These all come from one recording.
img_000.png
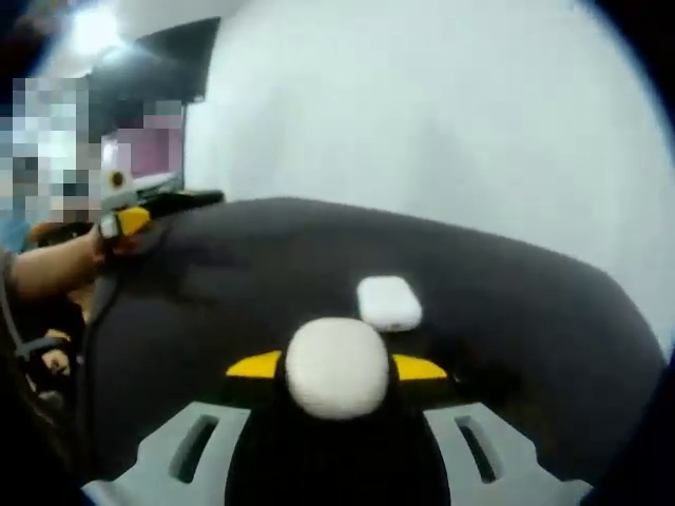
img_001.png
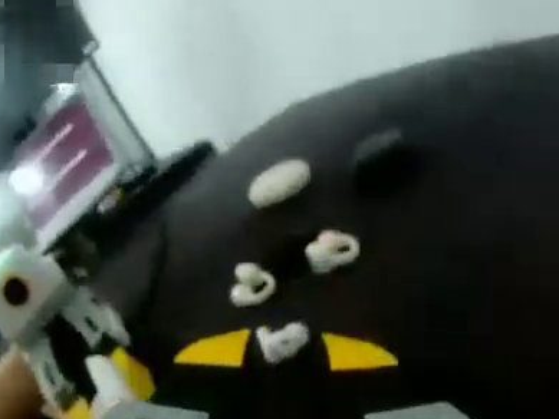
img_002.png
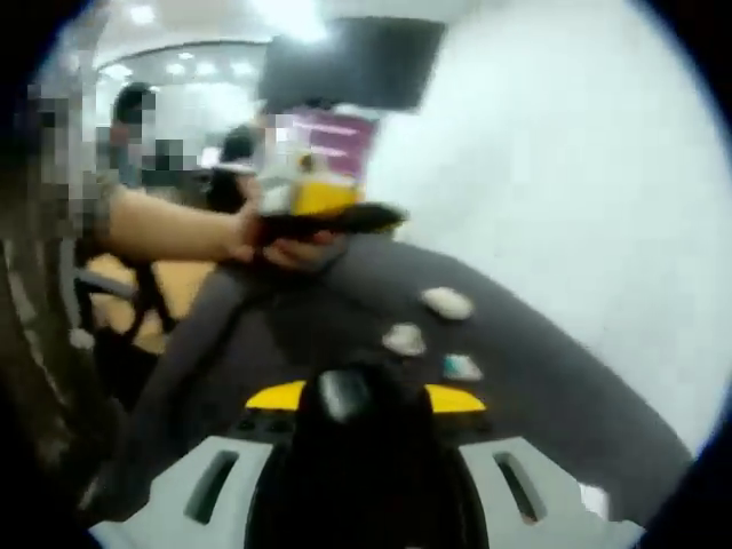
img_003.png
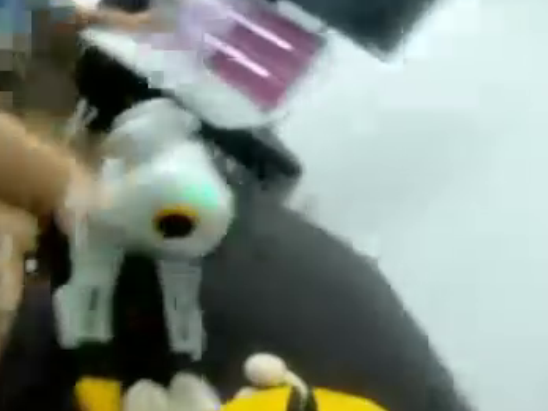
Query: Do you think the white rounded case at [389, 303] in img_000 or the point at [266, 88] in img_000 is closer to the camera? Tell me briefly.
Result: Going with the white rounded case at [389, 303] in img_000.
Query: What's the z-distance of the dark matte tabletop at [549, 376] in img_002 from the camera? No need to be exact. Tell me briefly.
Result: Around 22 centimetres.
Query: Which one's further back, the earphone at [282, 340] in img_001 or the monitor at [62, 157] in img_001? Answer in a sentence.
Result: The monitor is further.
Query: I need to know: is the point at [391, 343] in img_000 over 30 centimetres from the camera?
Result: no
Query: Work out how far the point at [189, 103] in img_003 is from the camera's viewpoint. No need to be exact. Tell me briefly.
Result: Roughly 48 centimetres.
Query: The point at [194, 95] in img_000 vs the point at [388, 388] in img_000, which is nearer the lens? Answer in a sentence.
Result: It's the point at [388, 388] in img_000.
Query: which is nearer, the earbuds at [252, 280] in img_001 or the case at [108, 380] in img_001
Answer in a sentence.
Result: That's the case.
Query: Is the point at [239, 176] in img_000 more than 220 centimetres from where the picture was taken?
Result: no
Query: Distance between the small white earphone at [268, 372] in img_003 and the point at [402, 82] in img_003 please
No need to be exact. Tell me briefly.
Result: About 123 centimetres apart.
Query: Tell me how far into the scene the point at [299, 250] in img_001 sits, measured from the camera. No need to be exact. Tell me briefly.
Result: About 20 centimetres.
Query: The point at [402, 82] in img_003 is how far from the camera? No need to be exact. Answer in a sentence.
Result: The camera is 112 centimetres from the point at [402, 82] in img_003.
